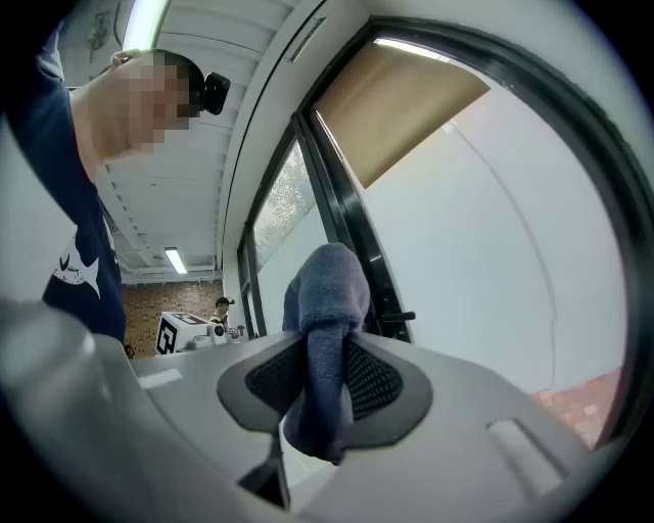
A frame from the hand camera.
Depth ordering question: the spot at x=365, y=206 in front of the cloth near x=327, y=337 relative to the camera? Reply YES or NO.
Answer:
NO
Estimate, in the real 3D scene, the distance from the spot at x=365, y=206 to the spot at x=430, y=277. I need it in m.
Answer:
I'd say 0.344 m.
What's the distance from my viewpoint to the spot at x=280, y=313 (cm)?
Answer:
Close to 132.1 cm.
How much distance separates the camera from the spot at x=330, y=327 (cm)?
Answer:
The spot at x=330, y=327 sits about 8.6 cm away.
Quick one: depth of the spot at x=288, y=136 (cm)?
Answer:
About 104.9 cm.
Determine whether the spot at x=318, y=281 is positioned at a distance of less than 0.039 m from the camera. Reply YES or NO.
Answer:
NO
